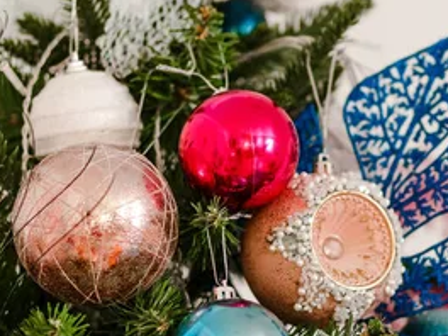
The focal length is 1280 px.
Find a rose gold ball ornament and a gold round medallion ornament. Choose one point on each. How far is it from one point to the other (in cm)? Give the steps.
Rose gold ball ornament: at (95, 224), depth: about 78.2 cm
Gold round medallion ornament: at (323, 250), depth: about 86.6 cm
Offset in the image plane: about 13.9 cm
Depth offset = 86.6 - 78.2 = 8.4 cm
Straight-line distance = sqrt(offset in the image plane^2 + depth offset^2) = sqrt(13.9^2 + 8.4^2) = 16.2 cm
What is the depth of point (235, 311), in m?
0.787
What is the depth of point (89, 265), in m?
0.785
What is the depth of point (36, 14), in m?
0.963
